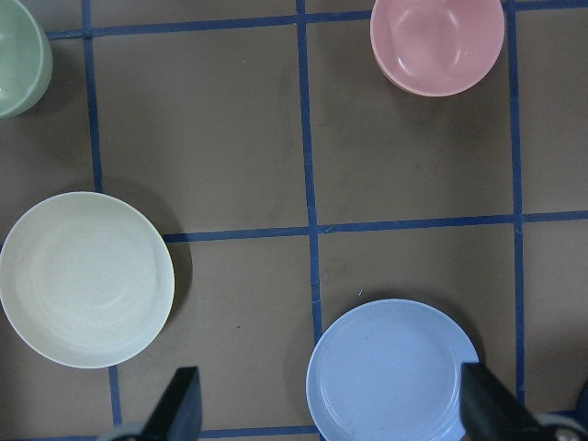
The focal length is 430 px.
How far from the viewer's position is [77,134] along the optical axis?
49.3 cm

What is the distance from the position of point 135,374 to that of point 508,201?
0.485 m

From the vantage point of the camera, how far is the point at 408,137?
49.1 cm

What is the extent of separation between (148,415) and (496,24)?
1.926 ft

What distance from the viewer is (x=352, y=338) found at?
501mm

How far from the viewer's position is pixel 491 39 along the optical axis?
1.464 ft

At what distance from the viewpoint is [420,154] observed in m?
0.492

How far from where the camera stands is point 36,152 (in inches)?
19.49

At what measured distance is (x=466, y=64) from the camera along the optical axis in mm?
468

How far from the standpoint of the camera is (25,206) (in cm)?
50.0

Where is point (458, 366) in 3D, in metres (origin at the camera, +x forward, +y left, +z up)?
(0.501, -0.192, -0.170)

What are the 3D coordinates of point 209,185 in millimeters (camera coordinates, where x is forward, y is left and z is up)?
(495, 99, 43)

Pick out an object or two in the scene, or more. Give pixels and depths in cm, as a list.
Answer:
- light blue plate (393, 368): 50.5 cm

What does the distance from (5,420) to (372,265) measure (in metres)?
0.481

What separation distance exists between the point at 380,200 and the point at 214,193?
0.193 metres
